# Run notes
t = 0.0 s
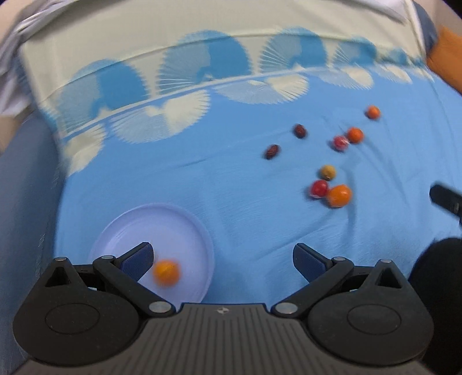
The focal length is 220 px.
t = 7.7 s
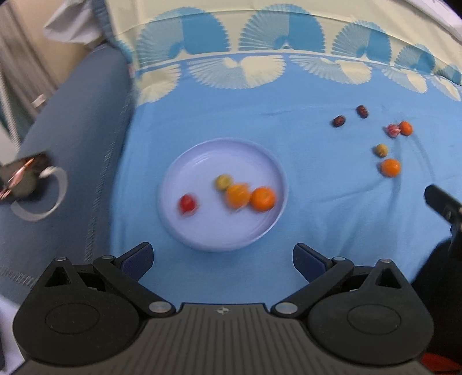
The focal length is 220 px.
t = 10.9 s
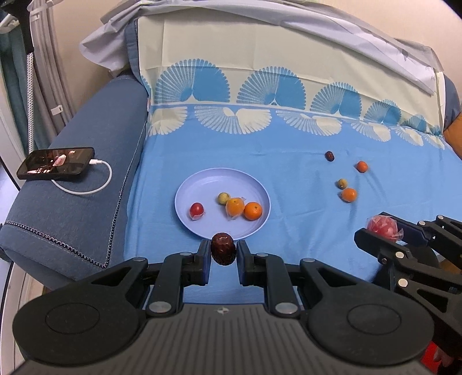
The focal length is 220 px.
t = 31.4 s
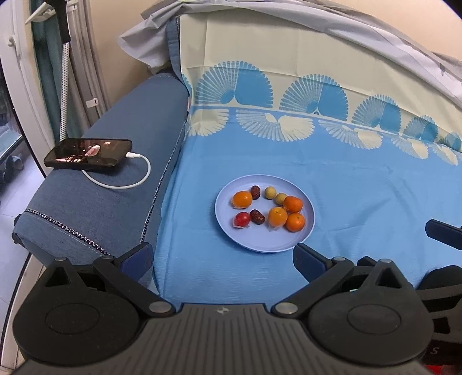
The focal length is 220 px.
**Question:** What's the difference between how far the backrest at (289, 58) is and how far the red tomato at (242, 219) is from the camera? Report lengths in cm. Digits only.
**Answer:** 21.0

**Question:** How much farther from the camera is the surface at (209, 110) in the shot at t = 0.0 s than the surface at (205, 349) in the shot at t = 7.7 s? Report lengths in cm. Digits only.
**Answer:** 45.9

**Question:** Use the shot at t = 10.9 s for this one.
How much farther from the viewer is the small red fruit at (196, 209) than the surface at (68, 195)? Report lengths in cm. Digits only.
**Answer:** 14.7

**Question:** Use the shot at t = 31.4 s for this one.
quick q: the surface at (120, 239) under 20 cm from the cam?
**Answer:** no

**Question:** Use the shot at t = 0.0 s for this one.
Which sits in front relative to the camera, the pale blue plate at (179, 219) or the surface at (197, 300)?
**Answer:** surface at (197, 300)

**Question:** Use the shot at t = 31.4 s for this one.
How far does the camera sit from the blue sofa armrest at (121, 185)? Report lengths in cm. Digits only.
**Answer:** 29.4

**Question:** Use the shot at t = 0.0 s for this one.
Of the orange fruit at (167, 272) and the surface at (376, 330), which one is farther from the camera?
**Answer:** orange fruit at (167, 272)

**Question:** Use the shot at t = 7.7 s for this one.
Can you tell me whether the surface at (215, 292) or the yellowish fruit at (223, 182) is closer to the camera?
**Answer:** surface at (215, 292)

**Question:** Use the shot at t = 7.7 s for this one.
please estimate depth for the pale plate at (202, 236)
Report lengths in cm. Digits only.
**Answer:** 31.1

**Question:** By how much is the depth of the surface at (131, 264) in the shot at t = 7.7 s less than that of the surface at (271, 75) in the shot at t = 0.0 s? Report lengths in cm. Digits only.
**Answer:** 47.0

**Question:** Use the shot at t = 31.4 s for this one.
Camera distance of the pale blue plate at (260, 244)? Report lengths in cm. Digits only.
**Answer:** 37.9

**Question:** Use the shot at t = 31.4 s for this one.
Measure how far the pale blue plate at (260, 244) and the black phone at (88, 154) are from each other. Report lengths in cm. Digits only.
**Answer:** 33.4

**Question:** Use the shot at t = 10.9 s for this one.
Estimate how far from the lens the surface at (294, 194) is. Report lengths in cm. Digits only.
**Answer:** 49.6

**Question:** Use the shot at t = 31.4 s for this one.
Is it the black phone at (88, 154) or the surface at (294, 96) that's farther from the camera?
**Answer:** surface at (294, 96)

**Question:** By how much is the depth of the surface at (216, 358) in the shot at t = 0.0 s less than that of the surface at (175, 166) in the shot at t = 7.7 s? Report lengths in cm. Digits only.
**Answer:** 32.0

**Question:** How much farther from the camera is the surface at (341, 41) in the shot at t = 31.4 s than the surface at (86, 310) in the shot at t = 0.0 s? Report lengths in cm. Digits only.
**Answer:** 48.1

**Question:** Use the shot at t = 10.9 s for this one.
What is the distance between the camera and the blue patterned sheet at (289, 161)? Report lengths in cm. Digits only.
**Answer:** 57.8

